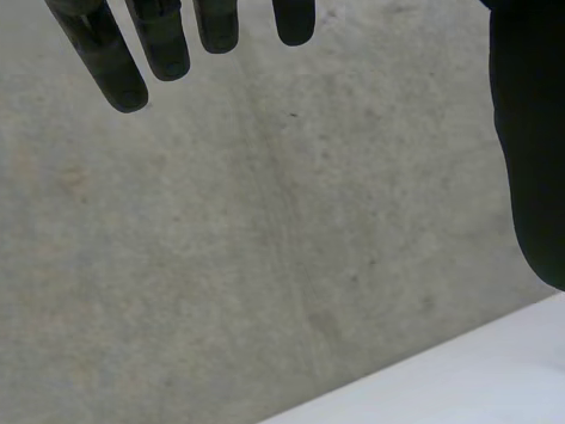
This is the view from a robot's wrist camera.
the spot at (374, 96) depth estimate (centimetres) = 77
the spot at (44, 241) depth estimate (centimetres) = 63
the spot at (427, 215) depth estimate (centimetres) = 78
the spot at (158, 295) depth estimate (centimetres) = 67
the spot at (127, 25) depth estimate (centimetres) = 68
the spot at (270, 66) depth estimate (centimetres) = 73
